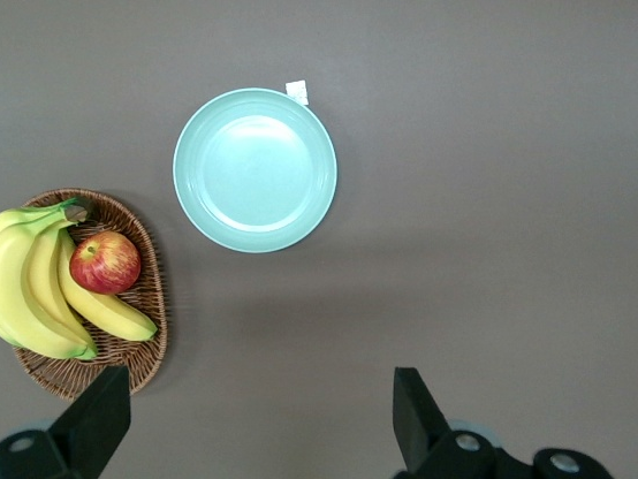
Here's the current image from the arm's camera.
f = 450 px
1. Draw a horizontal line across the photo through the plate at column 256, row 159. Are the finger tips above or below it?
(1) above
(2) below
(2)
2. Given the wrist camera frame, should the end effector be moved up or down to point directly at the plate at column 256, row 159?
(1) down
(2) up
(2)
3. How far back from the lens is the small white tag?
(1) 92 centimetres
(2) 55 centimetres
(2)
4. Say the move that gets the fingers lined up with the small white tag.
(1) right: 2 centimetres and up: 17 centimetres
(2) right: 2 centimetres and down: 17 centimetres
(1)
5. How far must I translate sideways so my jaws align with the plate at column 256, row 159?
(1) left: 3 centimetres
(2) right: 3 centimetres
(1)
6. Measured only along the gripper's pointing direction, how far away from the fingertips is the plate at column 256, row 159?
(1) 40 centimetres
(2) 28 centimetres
(1)
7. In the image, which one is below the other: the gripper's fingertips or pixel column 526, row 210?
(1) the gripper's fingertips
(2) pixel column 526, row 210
(1)
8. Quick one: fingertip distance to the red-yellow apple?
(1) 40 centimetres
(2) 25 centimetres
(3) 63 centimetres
(1)
